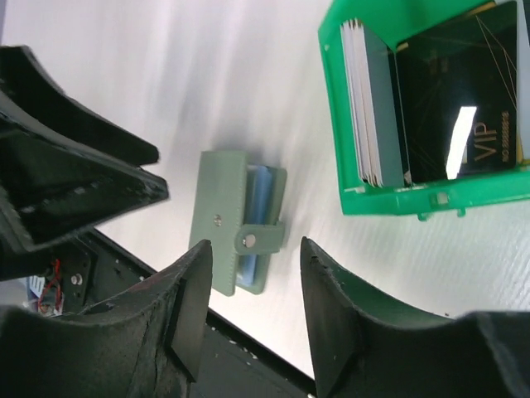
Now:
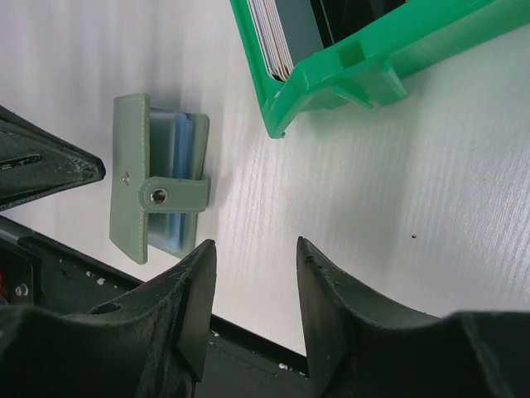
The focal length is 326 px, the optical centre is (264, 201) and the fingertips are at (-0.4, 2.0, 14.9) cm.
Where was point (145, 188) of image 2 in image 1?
[239, 234]
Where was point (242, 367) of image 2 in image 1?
[272, 390]
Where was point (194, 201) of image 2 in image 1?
[273, 244]
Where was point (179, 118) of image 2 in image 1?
[260, 171]
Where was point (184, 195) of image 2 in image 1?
[266, 238]
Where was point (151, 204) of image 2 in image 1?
[243, 247]
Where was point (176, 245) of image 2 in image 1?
[250, 281]
